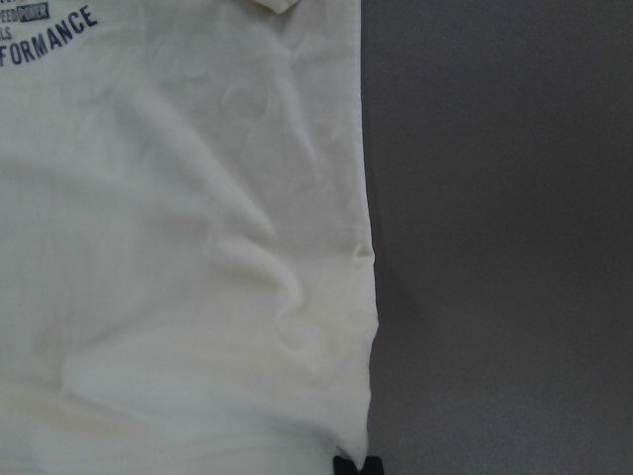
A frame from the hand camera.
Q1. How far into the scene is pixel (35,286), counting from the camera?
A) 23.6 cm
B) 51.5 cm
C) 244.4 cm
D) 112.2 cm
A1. A

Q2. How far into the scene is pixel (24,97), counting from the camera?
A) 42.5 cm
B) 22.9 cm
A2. B

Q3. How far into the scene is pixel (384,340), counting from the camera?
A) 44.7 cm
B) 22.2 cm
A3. B

